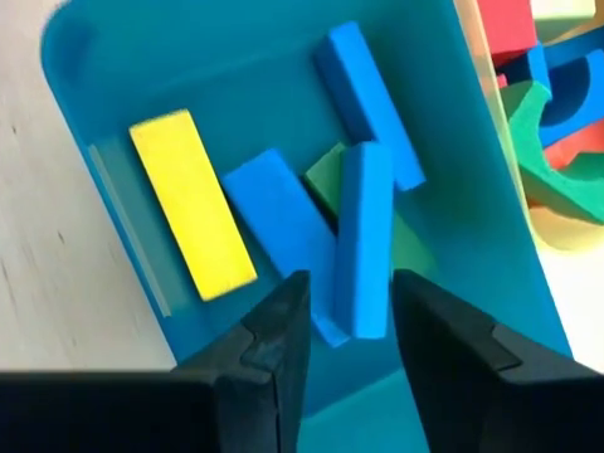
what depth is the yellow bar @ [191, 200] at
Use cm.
16.4 cm
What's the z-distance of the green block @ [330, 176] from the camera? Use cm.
17.6 cm
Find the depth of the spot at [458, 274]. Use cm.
18.4 cm
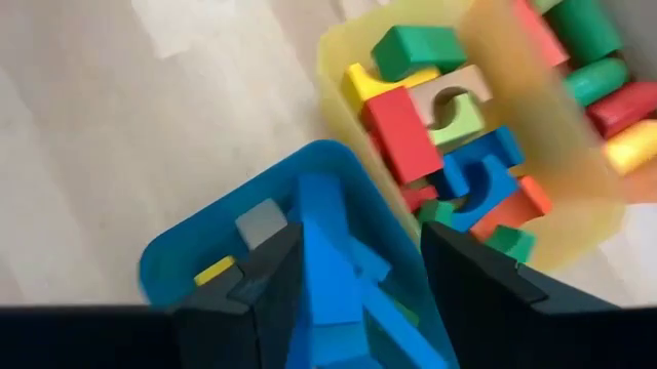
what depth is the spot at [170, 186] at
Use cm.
23.1 cm
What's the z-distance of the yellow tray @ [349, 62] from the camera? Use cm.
22.8 cm
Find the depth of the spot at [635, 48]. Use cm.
26.6 cm
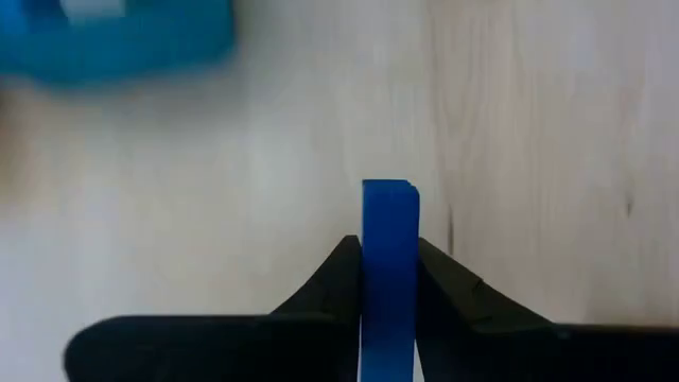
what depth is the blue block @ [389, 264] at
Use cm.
8.2 cm
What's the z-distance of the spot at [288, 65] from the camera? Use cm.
17.7 cm
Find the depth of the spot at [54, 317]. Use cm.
17.2 cm
